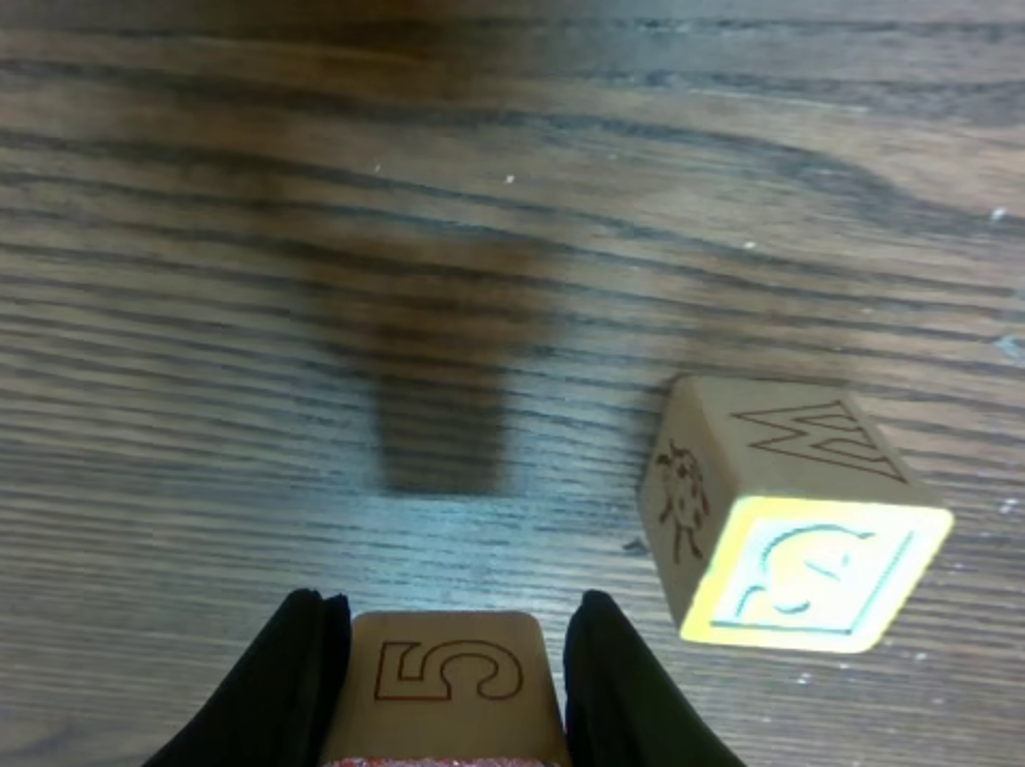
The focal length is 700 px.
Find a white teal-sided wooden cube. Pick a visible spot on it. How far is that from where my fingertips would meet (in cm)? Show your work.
Where the fingertips would meet: at (423, 635), depth ≈ 9.5 cm
White teal-sided wooden cube: at (798, 525), depth ≈ 9.4 cm
Ahead = object depth - fingertip depth = 9.4 - 9.5 = -0.1 cm
Right of the fingertips ≈ 5.1 cm
Down from the fingertips ≈ -1.5 cm
Total distance = √(ahead² + right² + down²) = √((-0.1)² + 5.1² + (-1.5)²) = 5.3 cm
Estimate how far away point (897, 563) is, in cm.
9.8
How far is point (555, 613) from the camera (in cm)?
15.0
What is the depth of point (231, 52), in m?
0.093
